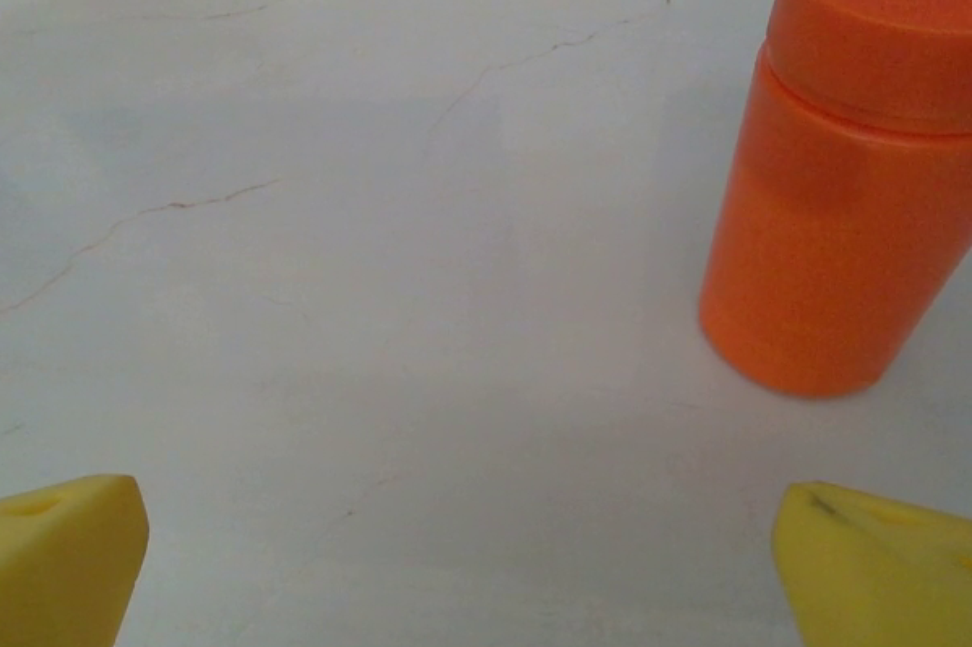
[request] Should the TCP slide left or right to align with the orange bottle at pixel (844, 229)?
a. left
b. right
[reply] b
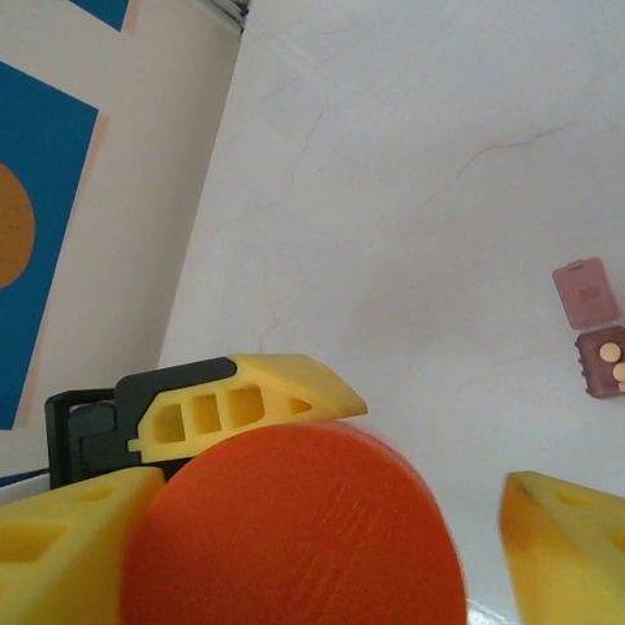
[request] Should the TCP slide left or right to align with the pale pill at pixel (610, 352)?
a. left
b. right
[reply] b
